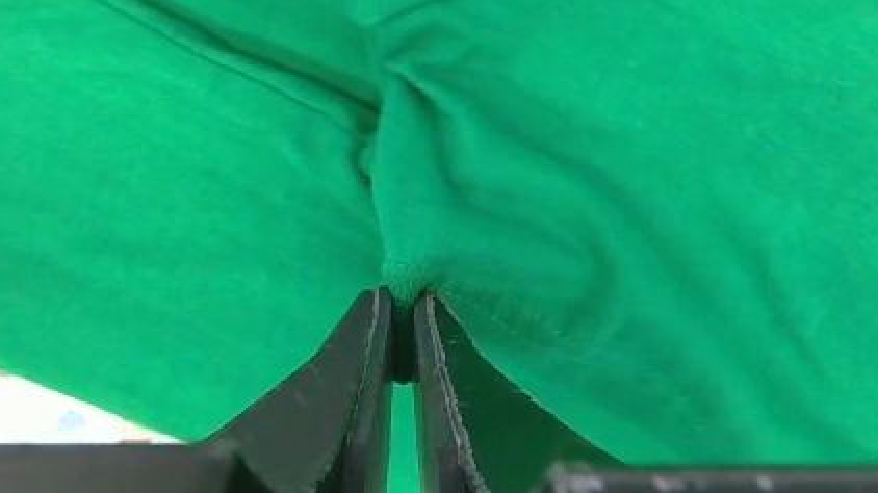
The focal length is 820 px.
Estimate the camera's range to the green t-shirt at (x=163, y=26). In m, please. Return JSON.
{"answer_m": 0.171}

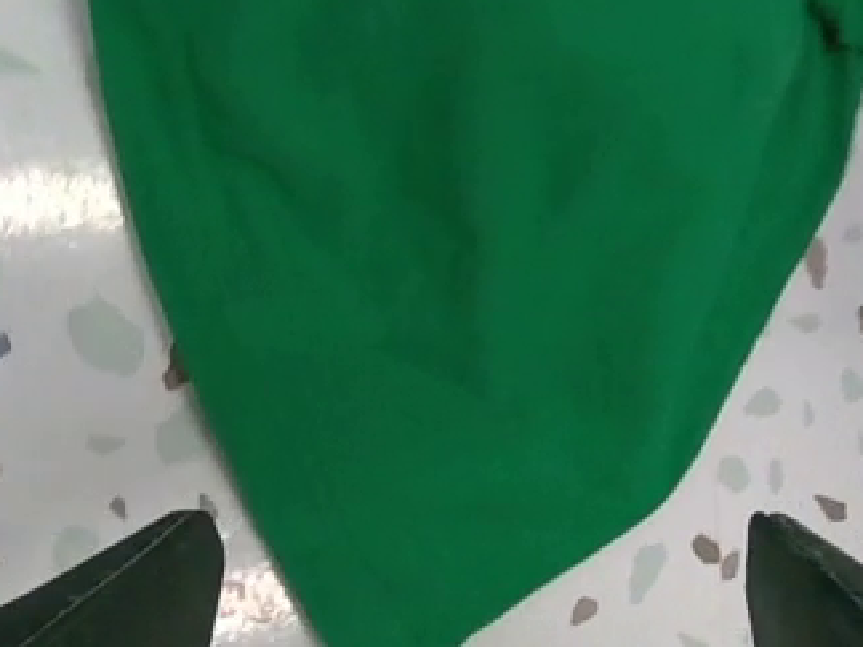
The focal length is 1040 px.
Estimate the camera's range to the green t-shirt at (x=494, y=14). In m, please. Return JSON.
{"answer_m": 0.236}

